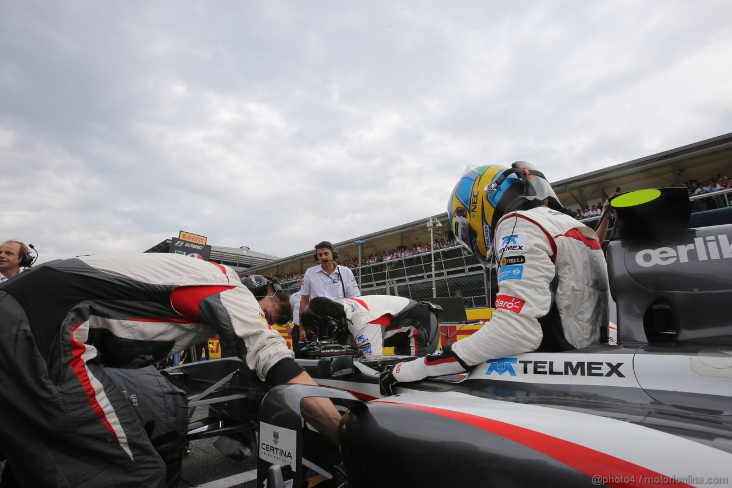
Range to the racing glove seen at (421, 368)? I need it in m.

1.132 metres

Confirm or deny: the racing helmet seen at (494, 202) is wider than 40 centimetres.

nope

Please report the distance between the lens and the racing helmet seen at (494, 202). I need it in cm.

137.2 centimetres

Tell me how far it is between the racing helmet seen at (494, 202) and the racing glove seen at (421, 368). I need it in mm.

542 millimetres

